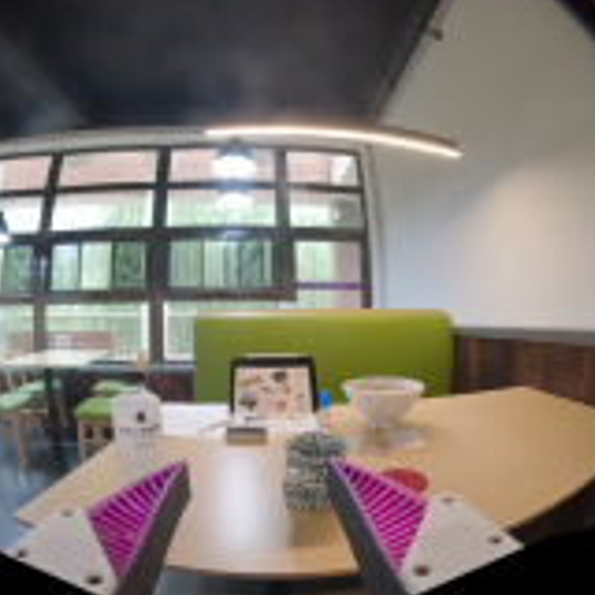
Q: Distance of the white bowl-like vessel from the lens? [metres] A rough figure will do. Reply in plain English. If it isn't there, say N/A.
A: About 0.7m.
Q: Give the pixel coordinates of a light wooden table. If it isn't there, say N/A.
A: (251, 518)
